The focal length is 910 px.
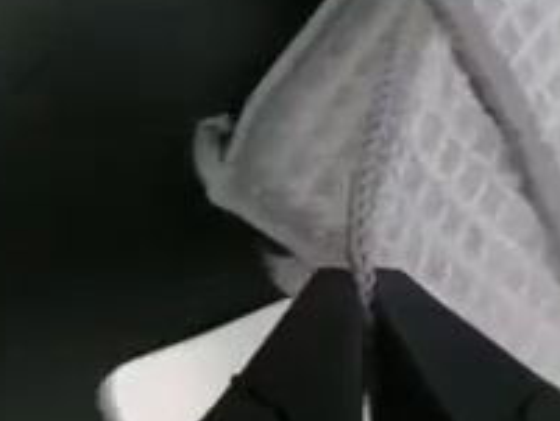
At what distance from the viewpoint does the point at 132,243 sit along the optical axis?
15.1 cm

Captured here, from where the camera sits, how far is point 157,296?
15.3cm

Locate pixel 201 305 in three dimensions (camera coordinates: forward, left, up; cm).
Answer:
(15.5, 1.3, -1.6)

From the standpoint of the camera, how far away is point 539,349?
0.160m

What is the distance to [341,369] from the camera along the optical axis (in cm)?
7.8

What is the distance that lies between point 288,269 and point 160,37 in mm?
45

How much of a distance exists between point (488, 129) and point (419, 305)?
2.57 inches

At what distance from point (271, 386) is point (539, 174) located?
0.093m

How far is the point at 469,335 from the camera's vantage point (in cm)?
8.6

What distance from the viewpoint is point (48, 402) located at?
0.152 m

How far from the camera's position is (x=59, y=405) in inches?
6.00

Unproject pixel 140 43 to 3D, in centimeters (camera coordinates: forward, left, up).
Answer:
(14.6, 2.3, 2.7)

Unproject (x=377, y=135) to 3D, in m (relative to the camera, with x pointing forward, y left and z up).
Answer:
(0.148, -0.016, 0.013)

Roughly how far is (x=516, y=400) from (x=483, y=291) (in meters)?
0.084

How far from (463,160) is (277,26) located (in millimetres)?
38

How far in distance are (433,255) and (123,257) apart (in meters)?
0.051

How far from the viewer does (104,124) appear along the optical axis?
0.480 ft

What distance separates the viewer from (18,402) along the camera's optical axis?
15.1cm
